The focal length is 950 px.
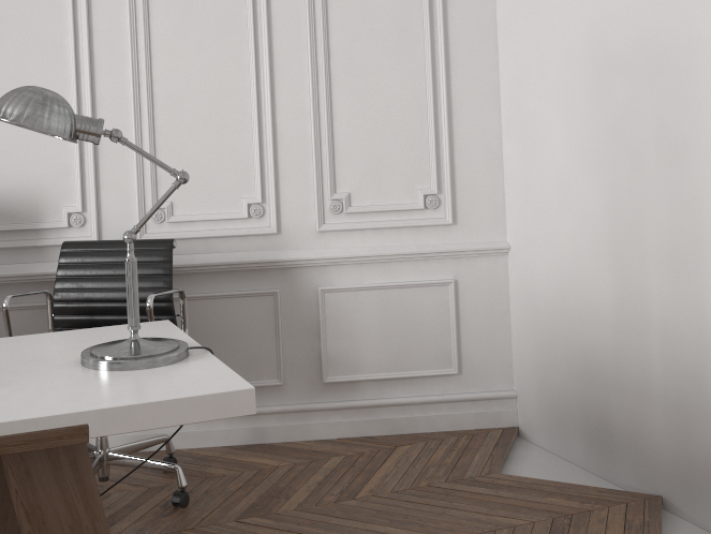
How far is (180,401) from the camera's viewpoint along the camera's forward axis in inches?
80.3

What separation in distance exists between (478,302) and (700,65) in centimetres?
153

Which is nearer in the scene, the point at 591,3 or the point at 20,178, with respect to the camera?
the point at 591,3

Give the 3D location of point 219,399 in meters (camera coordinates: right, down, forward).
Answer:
(-0.29, 0.28, 2.07)

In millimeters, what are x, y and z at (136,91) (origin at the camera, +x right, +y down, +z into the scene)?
(-921, -733, 3892)

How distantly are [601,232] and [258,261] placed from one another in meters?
1.39

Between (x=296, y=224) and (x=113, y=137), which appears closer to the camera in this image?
(x=113, y=137)

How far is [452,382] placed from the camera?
424cm

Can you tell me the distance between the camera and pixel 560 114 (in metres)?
3.73

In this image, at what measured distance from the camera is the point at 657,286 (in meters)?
3.34

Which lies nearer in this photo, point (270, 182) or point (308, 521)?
point (308, 521)

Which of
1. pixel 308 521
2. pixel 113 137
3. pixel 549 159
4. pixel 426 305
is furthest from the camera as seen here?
pixel 426 305

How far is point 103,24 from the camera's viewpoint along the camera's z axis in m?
3.85

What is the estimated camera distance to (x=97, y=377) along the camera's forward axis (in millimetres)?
2226

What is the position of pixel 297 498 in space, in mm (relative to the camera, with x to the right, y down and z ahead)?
(-212, 819, 3527)

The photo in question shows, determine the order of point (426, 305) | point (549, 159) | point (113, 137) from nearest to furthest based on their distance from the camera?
point (113, 137), point (549, 159), point (426, 305)

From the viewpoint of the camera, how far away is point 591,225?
3.63 metres

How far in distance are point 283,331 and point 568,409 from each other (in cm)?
120

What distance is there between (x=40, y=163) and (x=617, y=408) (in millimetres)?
2471

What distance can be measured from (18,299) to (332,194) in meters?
1.40

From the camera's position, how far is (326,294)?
13.5ft

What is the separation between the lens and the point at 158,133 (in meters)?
3.94

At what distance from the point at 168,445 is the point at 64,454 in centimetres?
182
